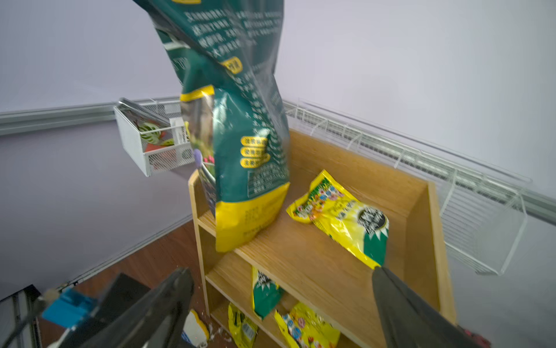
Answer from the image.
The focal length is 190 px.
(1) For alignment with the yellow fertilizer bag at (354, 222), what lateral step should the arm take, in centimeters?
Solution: Right 11 cm.
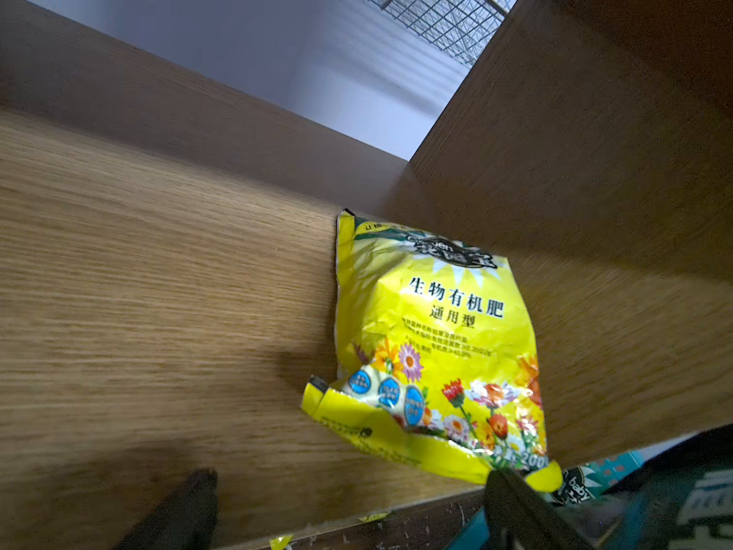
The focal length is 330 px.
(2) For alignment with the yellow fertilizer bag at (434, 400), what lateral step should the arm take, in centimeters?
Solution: Right 3 cm.
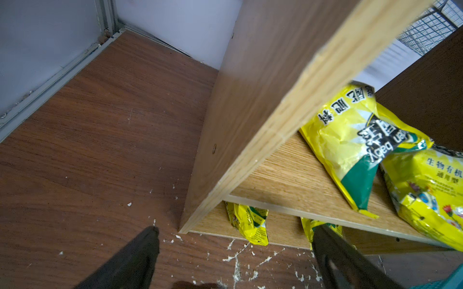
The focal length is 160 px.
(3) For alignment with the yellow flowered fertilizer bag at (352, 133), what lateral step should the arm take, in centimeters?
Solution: Right 9 cm.
